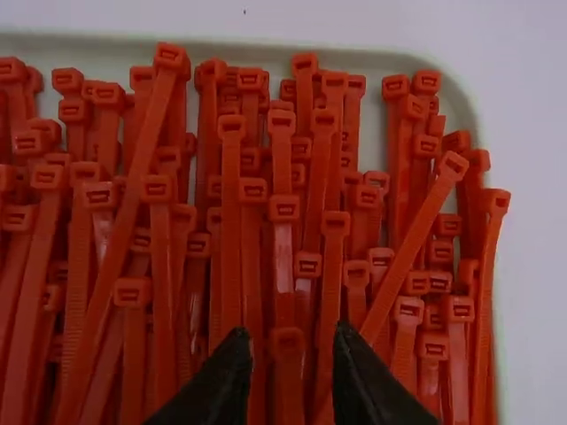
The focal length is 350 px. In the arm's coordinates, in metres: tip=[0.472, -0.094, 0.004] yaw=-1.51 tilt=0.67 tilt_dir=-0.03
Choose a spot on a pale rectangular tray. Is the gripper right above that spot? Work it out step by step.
Pale rectangular tray: at (390, 65)
Where the gripper would land: (290, 337)
Offset right in the picture ≈ 0.039 m
Offset up in the picture ≈ 0.098 m
Picture right, in the arm's axes = (cos(yaw), sin(yaw)) = (cos(-1.51), sin(-1.51)) = (0.061, -0.998)
Picture up, in the arm's axes = (-sin(yaw), cos(yaw)) = (0.998, 0.061)
Move = offset right × picture right + offset up × picture up = 0.039 × (0.061, -0.998) + 0.098 × (0.998, 0.061) = (0.100, -0.033) m
Target = tip + move = (0.472, -0.094) + (0.100, -0.033) = (0.572, -0.127) m
Length of the move = √(0.100² + (-0.033)²) = 0.105 m
Lined up (within 0.02 m)? 0.105 ≥ 0.02, so no
